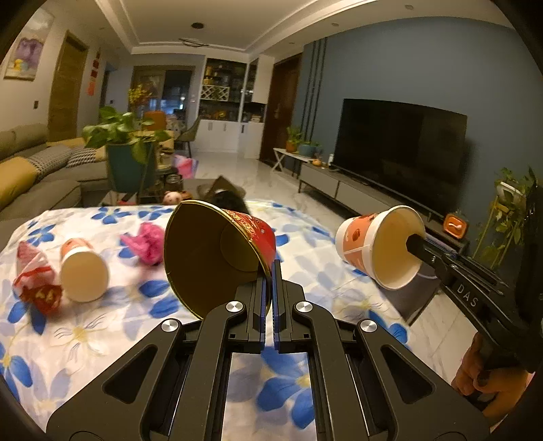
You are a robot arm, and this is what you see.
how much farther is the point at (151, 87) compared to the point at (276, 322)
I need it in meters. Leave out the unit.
3.44

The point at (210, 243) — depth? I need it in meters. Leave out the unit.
0.15

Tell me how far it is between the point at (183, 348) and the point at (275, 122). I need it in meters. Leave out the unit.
4.34

